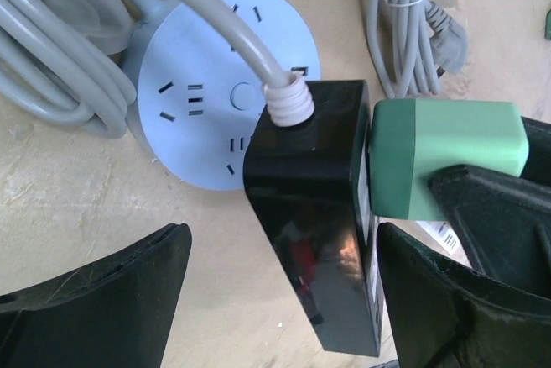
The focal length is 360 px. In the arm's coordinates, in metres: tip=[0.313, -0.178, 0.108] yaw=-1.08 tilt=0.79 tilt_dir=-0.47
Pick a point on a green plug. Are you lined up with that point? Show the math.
Green plug: pixel (434, 134)
Going straight down, the gripper lands at: (281, 230)
Gap right in the picture ≈ 0.021 m
Gap up in the picture ≈ 0.050 m
Picture right, in the arm's axes = (cos(yaw), sin(yaw)) = (cos(-1.08), sin(-1.08)) = (0.471, -0.882)
Picture up, in the arm's axes = (-sin(yaw), cos(yaw)) = (0.882, 0.471)
Move = gap right × picture right + gap up × picture up = 0.021 × (0.471, -0.882) + 0.050 × (0.882, 0.471) = (0.054, 0.005) m
Target = tip + move = (0.313, -0.178) + (0.054, 0.005) = (0.367, -0.173) m
Length of the move = √(0.054² + 0.005²) = 0.054 m
Lined up (within 0.02 m)? 0.054 ≥ 0.02, so no
